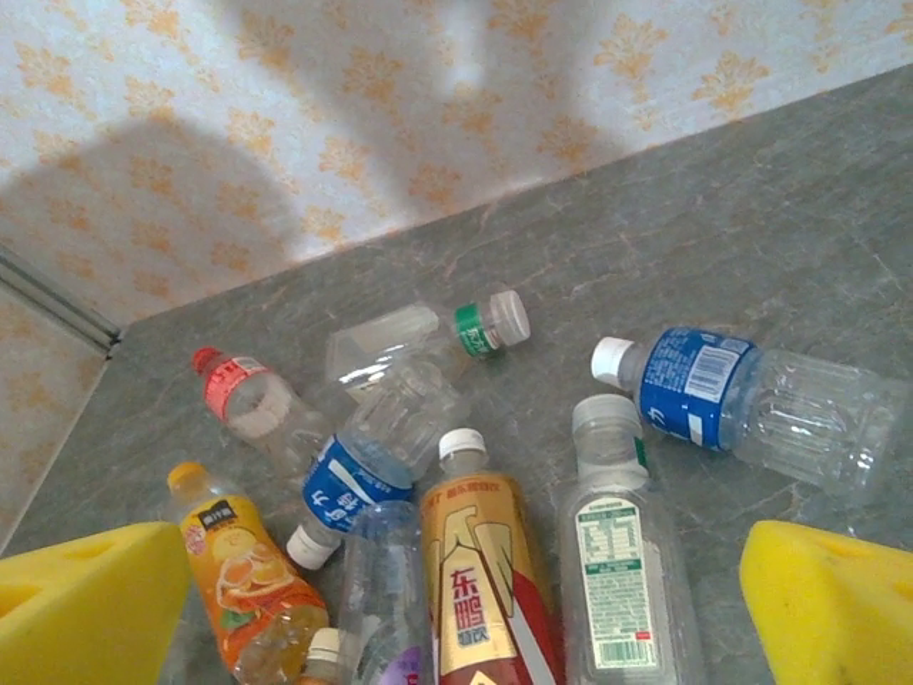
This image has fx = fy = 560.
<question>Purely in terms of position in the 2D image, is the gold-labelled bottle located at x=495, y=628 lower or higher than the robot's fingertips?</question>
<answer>Lower</answer>
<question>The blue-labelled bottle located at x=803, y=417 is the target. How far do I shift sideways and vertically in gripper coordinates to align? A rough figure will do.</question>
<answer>Right 7 in / down 3 in</answer>
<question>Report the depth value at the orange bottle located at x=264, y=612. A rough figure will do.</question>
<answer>13 in</answer>
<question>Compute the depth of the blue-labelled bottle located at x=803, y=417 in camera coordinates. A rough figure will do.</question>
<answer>11 in</answer>
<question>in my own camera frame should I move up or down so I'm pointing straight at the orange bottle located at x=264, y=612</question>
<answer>Down</answer>
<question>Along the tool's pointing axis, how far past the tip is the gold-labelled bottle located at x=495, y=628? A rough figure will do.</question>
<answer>4 in</answer>
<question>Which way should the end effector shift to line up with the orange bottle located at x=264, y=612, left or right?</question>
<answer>Left</answer>
